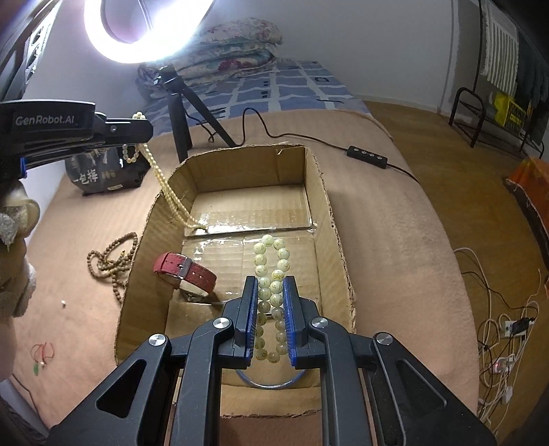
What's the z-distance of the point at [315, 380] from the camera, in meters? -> Approx. 0.139 m
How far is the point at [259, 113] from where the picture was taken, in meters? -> Approx. 0.465 m
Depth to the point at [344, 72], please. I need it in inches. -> Approx. 44.8 in
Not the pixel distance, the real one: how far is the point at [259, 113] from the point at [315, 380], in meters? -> Approx. 0.525 m
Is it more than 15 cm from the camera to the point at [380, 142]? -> Yes
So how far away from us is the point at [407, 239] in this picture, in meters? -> Approx. 0.218 m
